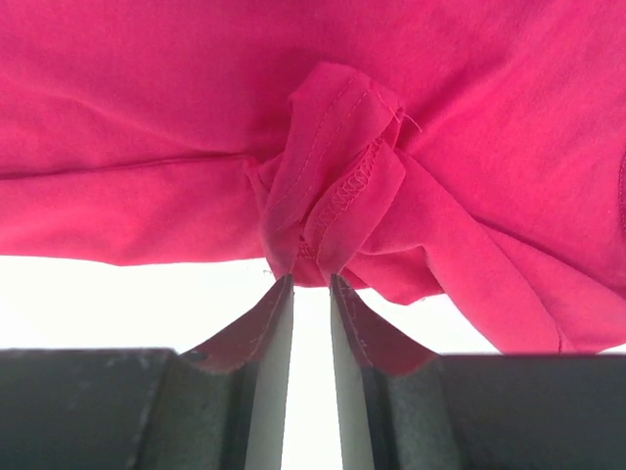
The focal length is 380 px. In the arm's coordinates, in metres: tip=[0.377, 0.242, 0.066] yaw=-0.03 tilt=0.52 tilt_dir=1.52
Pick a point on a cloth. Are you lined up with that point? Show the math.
Cloth: pixel (416, 149)
Going straight down, the gripper lands at: (310, 273)
Gap right in the picture ≈ 0.048 m
Gap up in the picture ≈ 0.047 m
Picture right, in the arm's axes = (cos(yaw), sin(yaw)) = (cos(-0.03), sin(-0.03)) = (1.000, -0.030)
Picture up, in the arm's axes = (-sin(yaw), cos(yaw)) = (0.030, 1.000)
Move = gap right × picture right + gap up × picture up = 0.048 × (1.000, -0.030) + 0.047 × (0.030, 1.000) = (0.049, 0.046) m
Target = tip + move = (0.377, 0.242) + (0.049, 0.046) = (0.426, 0.288) m
Distance to move = √(0.049² + 0.046²) = 0.067 m
Lined up (within 0.02 m)? 0.067 ≥ 0.02, so no
